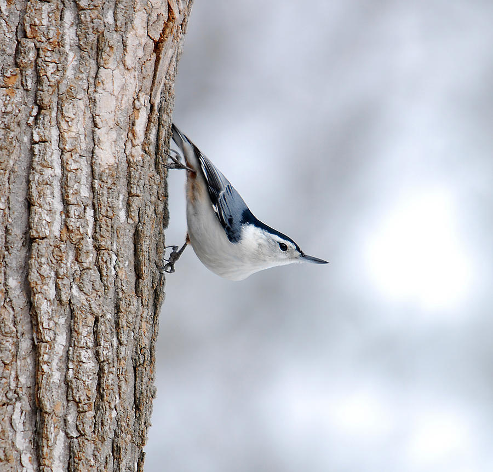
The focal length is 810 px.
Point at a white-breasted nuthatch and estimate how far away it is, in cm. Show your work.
Location: (227, 223)
Endpoints: (172, 124), (264, 267)
Size in pixels = sqrt((264 - 172)^2 + (267 - 124)^2) = 170 px
Physical size: about 11.0 cm
Depth = focal length * physical size / size in pixels = 810 * 11.0 / 170 = 52.4 cm
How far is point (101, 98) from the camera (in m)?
0.39
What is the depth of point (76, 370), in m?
0.38
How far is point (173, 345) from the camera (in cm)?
68.8
